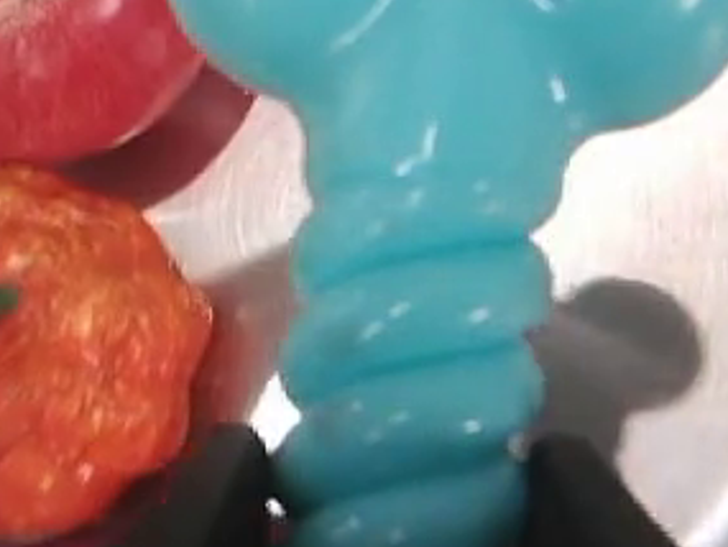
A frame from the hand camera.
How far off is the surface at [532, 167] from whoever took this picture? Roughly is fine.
12 centimeters

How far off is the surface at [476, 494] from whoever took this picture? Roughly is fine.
11 centimeters

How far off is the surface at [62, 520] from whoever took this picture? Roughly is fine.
26 centimeters

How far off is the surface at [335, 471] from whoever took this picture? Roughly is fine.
11 centimeters

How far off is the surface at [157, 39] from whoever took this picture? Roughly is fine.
25 centimeters

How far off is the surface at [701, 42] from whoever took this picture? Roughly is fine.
12 centimeters

